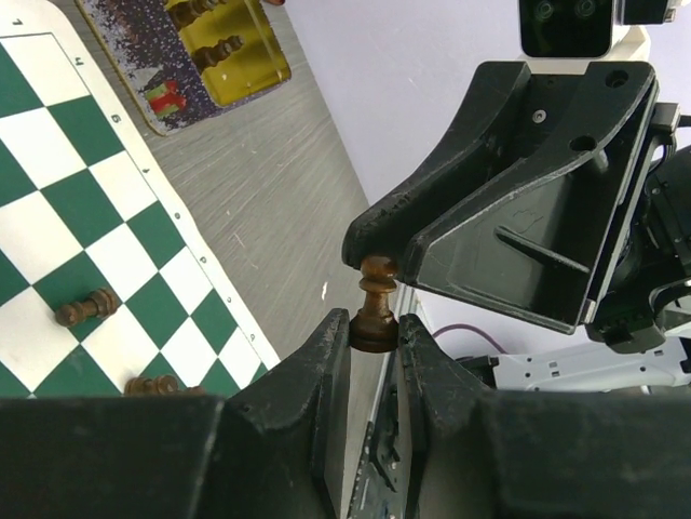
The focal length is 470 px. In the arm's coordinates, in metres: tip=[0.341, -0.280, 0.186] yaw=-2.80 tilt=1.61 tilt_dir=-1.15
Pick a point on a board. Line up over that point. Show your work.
Board: pixel (55, 215)
Where the gripper would land: (370, 317)
Offset right in the picture ≈ -0.041 m
Offset up in the picture ≈ 0.097 m
Picture right, in the arm's axes = (cos(yaw), sin(yaw)) = (cos(-2.80), sin(-2.80)) = (-0.942, -0.335)
Picture up, in the arm's axes = (-sin(yaw), cos(yaw)) = (0.335, -0.942)
Move = offset right × picture right + offset up × picture up = -0.041 × (-0.942, -0.335) + 0.097 × (0.335, -0.942) = (0.071, -0.078) m
Target = tip + move = (0.341, -0.280) + (0.071, -0.078) = (0.412, -0.358) m
Distance to move = √(0.071² + (-0.078)²) = 0.105 m
Already lined up (within 0.02 m)? 0.105 ≥ 0.02, so no
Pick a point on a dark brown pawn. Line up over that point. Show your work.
Dark brown pawn: pixel (373, 327)
Where the gripper would land: (370, 317)
Offset right in the picture ≈ -0.010 m
Offset up in the picture ≈ -0.012 m
Picture right, in the arm's axes = (cos(yaw), sin(yaw)) = (cos(-2.80), sin(-2.80)) = (-0.942, -0.335)
Picture up, in the arm's axes = (-sin(yaw), cos(yaw)) = (0.335, -0.942)
Move = offset right × picture right + offset up × picture up = -0.010 × (-0.942, -0.335) + (-0.012) × (0.335, -0.942) = (0.005, 0.015) m
Target = tip + move = (0.341, -0.280) + (0.005, 0.015) = (0.346, -0.265) m
Distance to move = √(0.005² + 0.015²) = 0.016 m
Already lined up (within 0.02 m)? 0.016 < 0.02, so yes
